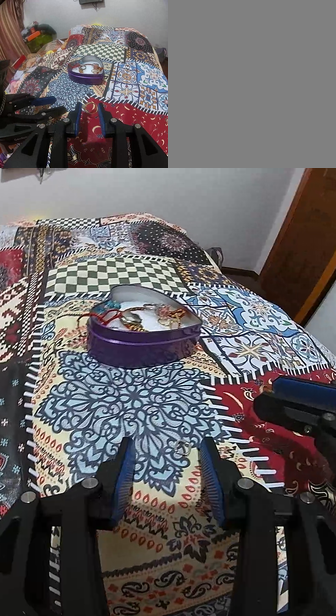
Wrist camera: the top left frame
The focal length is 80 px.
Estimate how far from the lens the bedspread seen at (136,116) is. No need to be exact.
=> Approx. 13 centimeters.
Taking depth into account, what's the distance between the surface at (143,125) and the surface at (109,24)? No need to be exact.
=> Approx. 151 centimeters.
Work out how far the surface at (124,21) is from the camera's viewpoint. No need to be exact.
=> Approx. 90 centimeters.
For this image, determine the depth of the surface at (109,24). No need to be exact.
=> Approx. 107 centimeters.
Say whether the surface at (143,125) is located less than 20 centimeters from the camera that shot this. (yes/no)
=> Yes.
